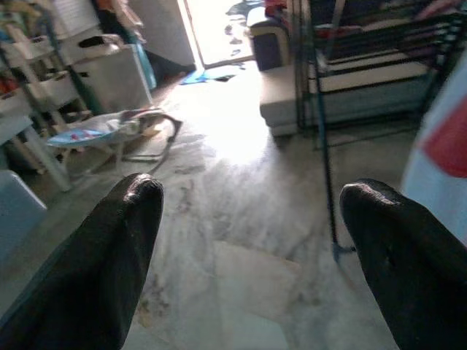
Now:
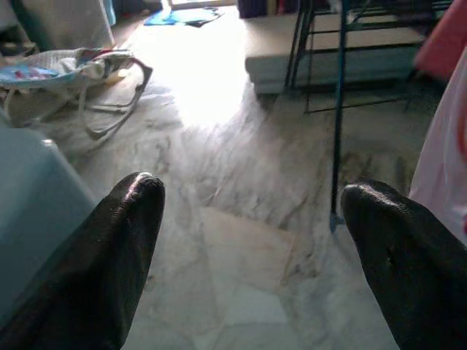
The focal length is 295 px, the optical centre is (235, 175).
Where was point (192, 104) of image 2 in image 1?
[215, 150]
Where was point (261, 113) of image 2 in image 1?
[276, 153]
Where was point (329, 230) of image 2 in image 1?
[334, 259]
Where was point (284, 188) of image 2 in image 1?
[293, 221]
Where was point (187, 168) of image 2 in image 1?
[206, 207]
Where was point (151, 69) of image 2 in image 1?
[181, 122]
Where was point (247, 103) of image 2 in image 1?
[264, 145]
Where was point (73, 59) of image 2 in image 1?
[117, 120]
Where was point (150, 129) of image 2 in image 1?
[177, 174]
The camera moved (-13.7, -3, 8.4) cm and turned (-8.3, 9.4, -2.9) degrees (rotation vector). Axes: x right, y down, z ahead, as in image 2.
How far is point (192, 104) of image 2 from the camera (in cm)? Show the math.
Same point in image 1: (215, 150)
Lens distortion: small
Corrected for the turn = (215, 150) rotated by (8.3, -9.4, 2.9) degrees = (167, 103)
Shift in x = 167 - 192 = -25 px
Pixels from centre = 167 - 235 = -68 px
Depth = (focal length * move right - pixels from centre * move ahead) / shift = (295 * (-13.7) - (-68) * 8.4) / (-25) = (-4041.5 - (-571.2)) / (-25) = -3470.3 / (-25) = 138.8 cm
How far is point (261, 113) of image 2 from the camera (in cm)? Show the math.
Same point in image 1: (276, 153)
Lens distortion: small
Corrected for the turn = (276, 153) rotated by (8.3, -9.4, 2.9) degrees = (230, 111)
Shift in x = 230 - 261 = -31 px
Pixels from centre = 230 - 235 = -5 px
Depth = (focal length * move right - pixels from centre * move ahead) / shift = (295 * (-13.7) - (-5) * 8.4) / (-31) = (-4041.5 - (-42)) / (-31) = -3999.5 / (-31) = 129.0 cm
